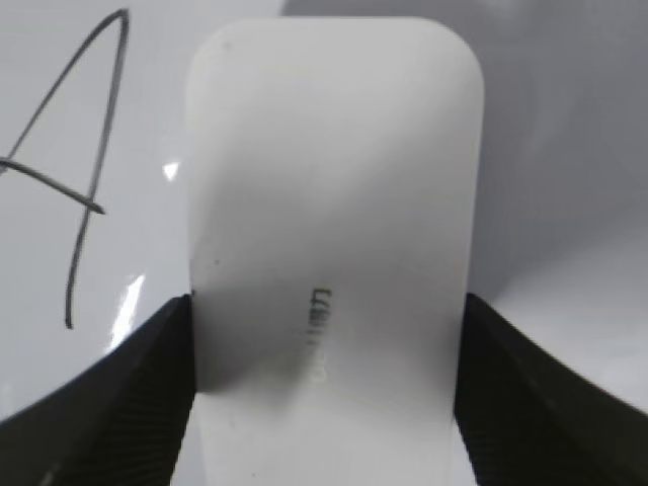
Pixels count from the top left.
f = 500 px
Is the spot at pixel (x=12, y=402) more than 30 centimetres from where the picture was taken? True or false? False
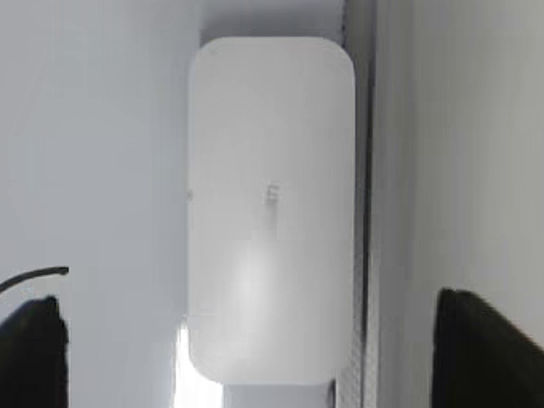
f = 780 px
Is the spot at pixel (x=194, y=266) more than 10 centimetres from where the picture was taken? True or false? True
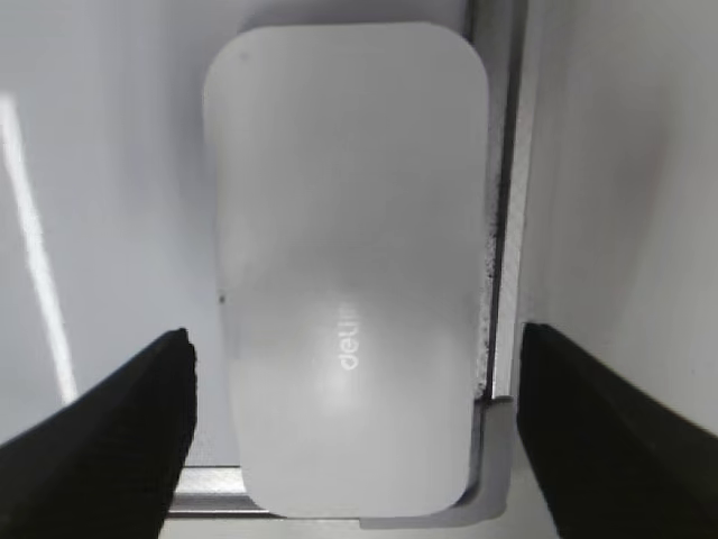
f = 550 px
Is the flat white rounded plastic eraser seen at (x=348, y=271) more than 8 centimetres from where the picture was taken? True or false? True
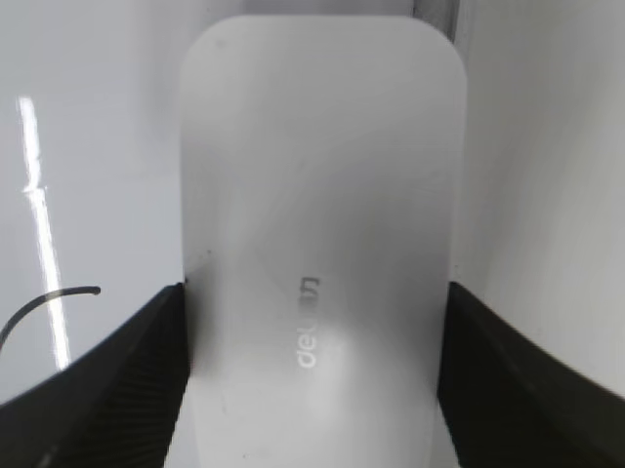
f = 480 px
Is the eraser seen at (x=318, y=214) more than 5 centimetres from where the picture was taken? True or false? True
